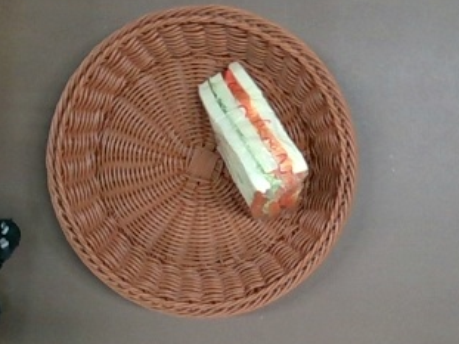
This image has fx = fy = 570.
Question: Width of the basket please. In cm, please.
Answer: approximately 29.3 cm

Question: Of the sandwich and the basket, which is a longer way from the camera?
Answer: the basket

